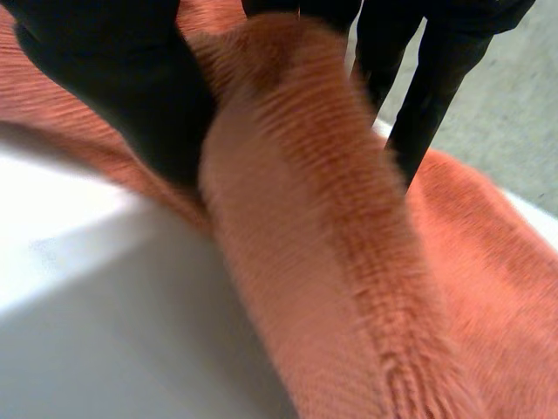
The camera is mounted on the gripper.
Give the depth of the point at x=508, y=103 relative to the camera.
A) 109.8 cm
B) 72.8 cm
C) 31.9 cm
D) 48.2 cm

D

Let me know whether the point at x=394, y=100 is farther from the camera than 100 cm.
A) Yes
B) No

B

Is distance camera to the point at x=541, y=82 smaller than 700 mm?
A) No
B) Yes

B

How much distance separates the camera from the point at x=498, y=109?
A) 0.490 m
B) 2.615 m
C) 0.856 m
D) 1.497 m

A

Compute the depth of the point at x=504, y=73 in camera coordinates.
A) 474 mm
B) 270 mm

A

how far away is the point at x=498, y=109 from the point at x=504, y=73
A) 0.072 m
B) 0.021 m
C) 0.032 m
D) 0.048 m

D

